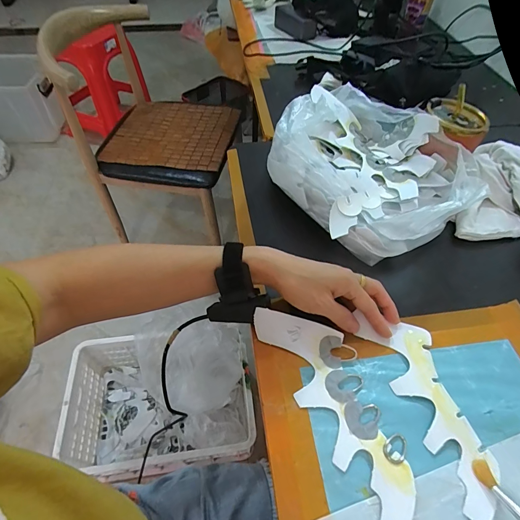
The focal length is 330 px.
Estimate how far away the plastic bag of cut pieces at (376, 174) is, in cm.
47.4
